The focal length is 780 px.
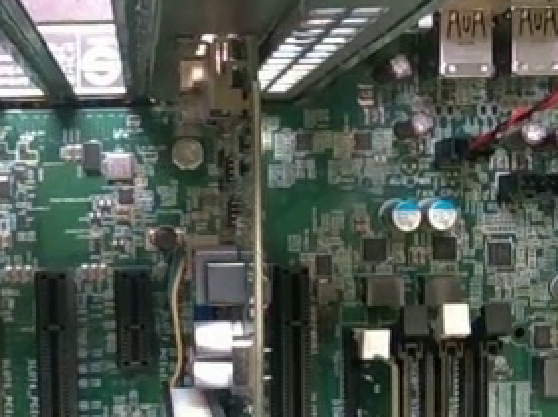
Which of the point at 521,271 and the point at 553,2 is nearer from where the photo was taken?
the point at 553,2

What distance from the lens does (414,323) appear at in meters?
0.198

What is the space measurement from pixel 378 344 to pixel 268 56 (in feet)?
0.271

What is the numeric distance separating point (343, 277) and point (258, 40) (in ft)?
0.304

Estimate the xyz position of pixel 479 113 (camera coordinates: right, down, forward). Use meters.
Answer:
(0.052, -0.025, 0.219)

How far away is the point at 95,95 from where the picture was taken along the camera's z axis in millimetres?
197

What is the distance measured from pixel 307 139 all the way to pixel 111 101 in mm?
53

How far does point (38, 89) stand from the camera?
7.35 inches

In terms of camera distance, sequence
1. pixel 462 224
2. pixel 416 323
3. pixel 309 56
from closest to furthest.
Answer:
pixel 309 56, pixel 416 323, pixel 462 224

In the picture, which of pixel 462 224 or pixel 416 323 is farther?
pixel 462 224

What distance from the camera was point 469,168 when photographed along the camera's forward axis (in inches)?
8.63

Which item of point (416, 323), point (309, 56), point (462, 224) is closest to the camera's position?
point (309, 56)

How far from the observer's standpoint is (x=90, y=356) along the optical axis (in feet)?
0.660

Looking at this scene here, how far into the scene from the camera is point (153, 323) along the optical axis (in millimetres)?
202

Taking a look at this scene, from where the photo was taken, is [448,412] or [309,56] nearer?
[309,56]

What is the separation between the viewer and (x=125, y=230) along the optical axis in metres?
0.203

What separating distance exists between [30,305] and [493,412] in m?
0.127

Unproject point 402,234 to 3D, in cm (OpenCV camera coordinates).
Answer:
(3.2, 0.7, 21.6)

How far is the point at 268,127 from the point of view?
21.0 cm

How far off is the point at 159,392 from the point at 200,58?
0.098 metres

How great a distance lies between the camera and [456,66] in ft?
0.663

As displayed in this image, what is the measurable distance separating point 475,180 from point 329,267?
0.046m

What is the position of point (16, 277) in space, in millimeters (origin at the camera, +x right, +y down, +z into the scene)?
(-69, 18, 198)
